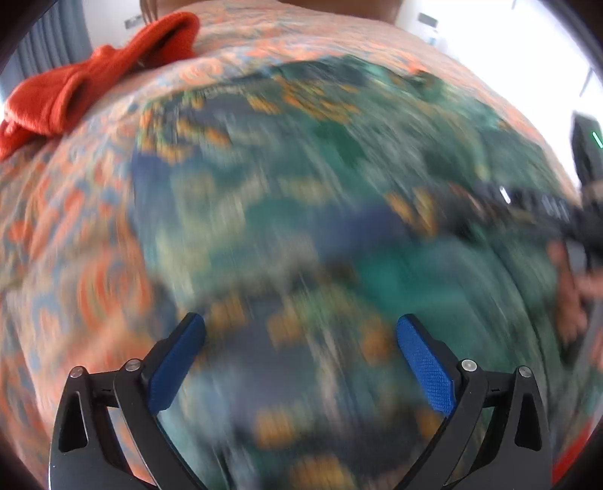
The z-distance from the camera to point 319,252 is 0.101 m.
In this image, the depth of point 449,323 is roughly 0.089 m.
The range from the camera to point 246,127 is 0.133 m.
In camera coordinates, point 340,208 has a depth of 0.109 m.
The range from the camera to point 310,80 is 0.171 m.
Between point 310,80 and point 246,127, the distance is 0.096 m.
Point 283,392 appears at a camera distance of 0.077 m.
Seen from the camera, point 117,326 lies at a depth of 0.094 m.
